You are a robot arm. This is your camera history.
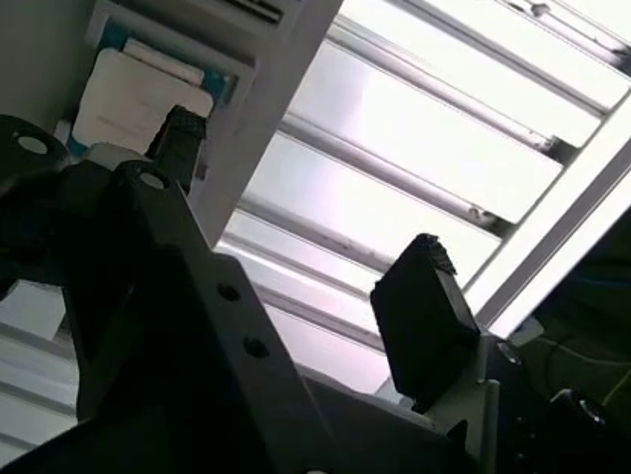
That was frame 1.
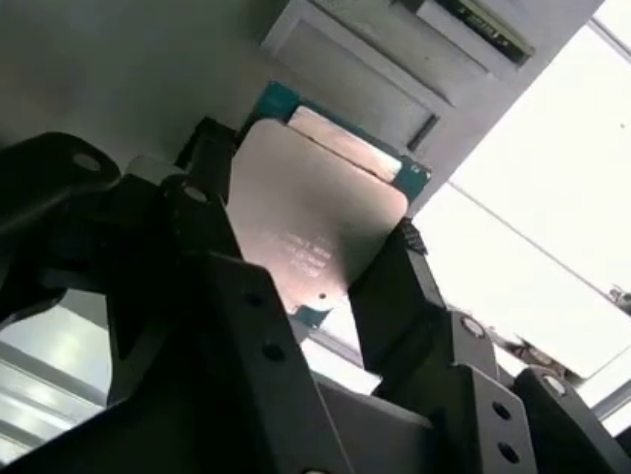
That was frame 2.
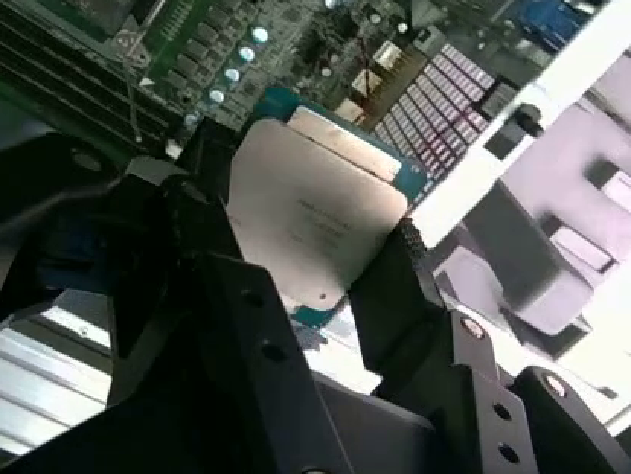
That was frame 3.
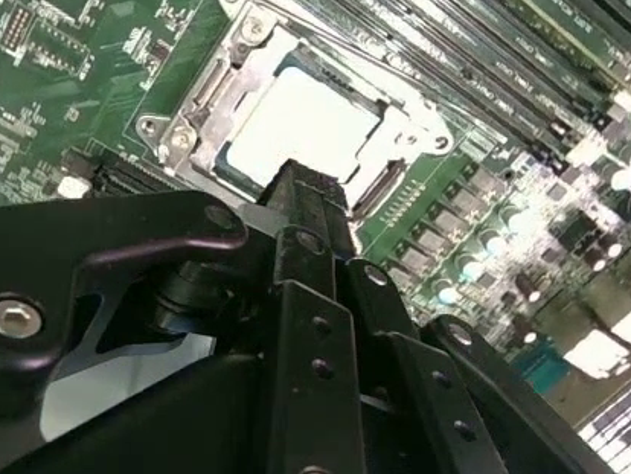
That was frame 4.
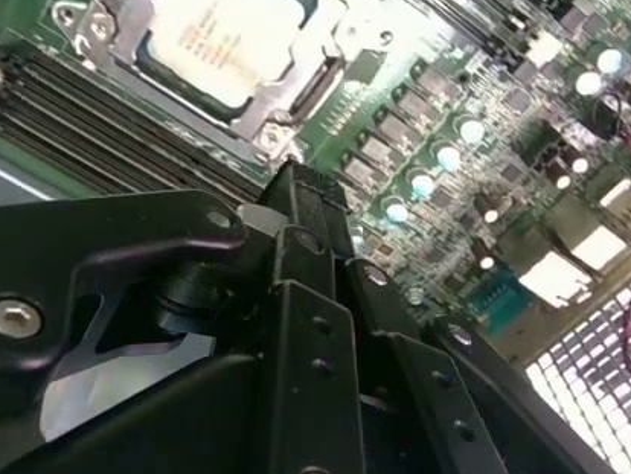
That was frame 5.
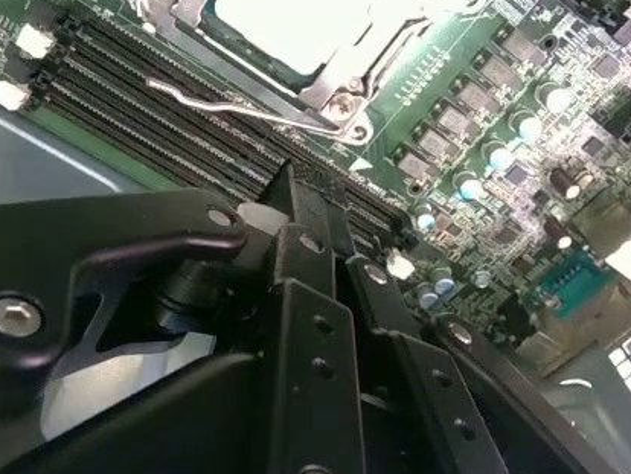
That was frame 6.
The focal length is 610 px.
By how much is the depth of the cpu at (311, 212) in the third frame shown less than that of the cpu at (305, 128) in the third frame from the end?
3 in
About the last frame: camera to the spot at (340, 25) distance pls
Approx. 8 in
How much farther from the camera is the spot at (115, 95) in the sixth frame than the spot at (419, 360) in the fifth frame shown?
4 in
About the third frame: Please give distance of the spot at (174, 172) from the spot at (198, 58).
Approx. 9 in
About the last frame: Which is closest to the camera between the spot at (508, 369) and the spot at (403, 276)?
The spot at (508, 369)
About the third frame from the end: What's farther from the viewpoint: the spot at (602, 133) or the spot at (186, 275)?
The spot at (602, 133)
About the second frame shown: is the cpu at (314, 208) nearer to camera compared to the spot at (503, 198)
Yes
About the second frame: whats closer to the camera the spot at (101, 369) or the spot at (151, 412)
The spot at (151, 412)
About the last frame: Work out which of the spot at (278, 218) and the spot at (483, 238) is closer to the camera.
The spot at (278, 218)
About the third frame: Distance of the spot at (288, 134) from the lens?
Approx. 5 in
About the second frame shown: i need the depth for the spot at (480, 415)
Approx. 4 in
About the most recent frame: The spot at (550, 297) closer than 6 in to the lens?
No
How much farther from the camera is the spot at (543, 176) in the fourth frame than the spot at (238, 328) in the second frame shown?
7 in
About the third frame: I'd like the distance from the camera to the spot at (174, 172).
Approx. 5 in
